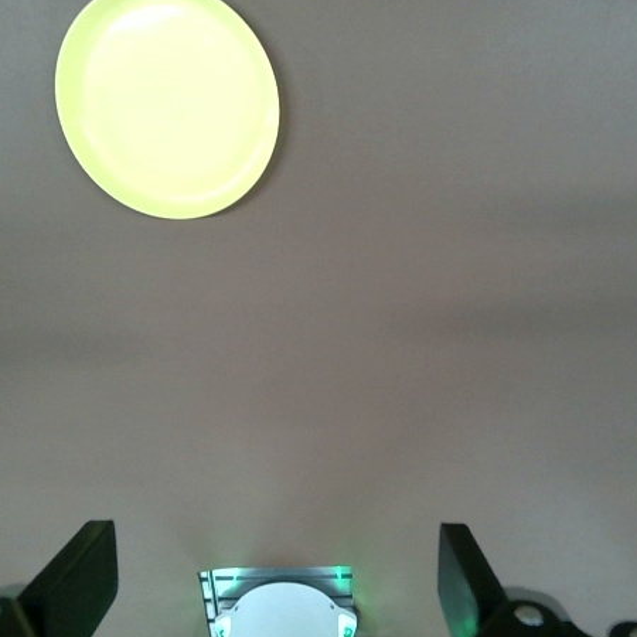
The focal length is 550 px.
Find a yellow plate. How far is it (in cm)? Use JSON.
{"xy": [167, 95], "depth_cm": 46.3}
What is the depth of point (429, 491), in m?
0.645
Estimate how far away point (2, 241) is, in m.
0.518
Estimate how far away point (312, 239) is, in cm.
51.9
